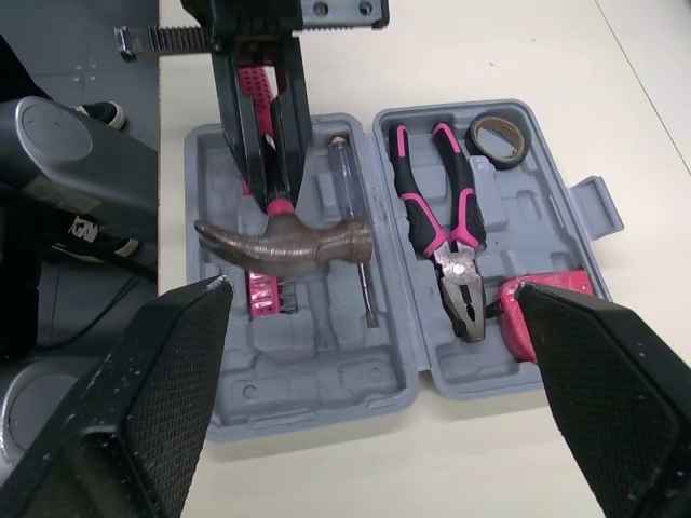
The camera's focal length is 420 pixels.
how far away is the tape roll near <497, 134> from the camera in this shot 313 millimeters
Does the camera see the surface at <162, 475> from a shorter distance than the surface at <457, 343>? Yes
depth check: the pink-handled pliers near <419, 221> beyond the surface at <340, 246>? Yes
What's the straight distance from the pink-handled pliers near <419, 221> over to the tape roll near <497, 134>? 108 millimeters
